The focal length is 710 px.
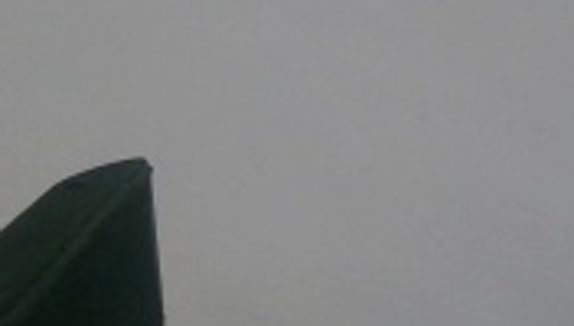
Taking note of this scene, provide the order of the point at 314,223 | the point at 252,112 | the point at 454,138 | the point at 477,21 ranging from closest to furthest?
the point at 314,223, the point at 454,138, the point at 252,112, the point at 477,21

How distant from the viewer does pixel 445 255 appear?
7.83 inches

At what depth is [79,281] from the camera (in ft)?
0.242

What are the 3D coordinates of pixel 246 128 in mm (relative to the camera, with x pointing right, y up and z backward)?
(-14, 12, -253)

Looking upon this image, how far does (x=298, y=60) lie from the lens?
0.281 metres

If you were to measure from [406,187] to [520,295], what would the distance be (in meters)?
0.051

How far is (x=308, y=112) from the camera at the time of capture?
255mm

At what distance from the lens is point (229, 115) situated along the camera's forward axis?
0.852 feet

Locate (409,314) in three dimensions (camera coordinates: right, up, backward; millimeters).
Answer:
(33, -40, -186)

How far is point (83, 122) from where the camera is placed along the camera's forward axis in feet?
0.874

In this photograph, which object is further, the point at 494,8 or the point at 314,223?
the point at 494,8

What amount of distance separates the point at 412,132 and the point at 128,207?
16.8cm

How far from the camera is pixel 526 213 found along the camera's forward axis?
20.7cm

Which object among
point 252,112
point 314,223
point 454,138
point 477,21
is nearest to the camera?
point 314,223

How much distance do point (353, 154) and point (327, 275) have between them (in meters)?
0.051

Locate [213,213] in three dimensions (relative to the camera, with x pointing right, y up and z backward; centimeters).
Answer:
(-2.2, -1.6, -22.3)

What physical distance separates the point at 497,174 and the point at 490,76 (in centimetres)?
5.4

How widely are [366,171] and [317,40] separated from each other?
0.082m

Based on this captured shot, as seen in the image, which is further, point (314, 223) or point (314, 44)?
point (314, 44)

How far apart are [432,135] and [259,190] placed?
0.202 ft

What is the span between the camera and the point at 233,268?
205mm

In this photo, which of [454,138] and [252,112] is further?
[252,112]

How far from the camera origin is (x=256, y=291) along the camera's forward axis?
0.198 metres
